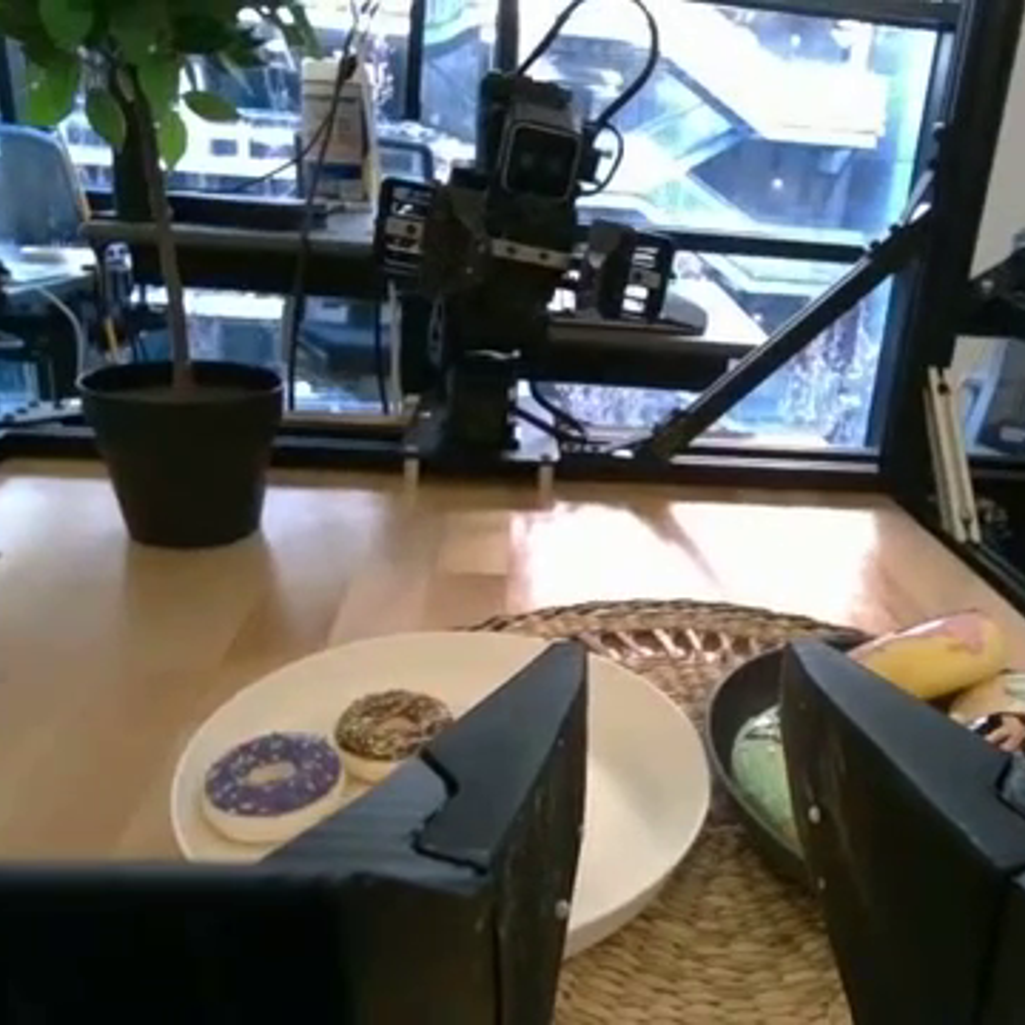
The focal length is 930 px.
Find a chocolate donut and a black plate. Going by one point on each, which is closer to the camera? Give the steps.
Chocolate donut: pixel (274, 778), depth: about 31.3 cm
Black plate: pixel (744, 696), depth: about 38.2 cm
Depths: 31.3 < 38.2
Closer to the camera: chocolate donut
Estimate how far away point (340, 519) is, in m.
0.607
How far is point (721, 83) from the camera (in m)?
2.991
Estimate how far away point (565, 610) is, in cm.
49.7
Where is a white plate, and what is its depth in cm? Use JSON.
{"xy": [647, 767], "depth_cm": 35.4}
